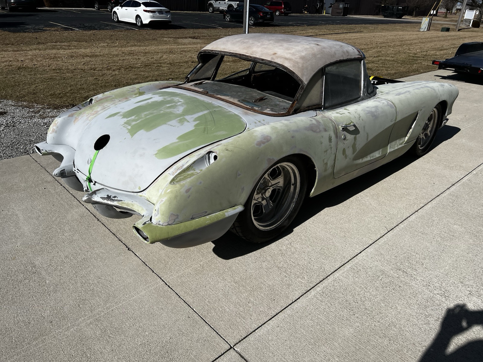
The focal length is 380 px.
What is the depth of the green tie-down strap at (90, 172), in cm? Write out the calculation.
Edges: (95, 150), (87, 189)
Physical size ~ 27.6 cm
Apparent size = sqrt((95 - 87)**2 + (189 - 150)**2) = 40 px
Depth = focal length * physical size / apparent size = 380 * 27.6 / 40 = 262.2 cm
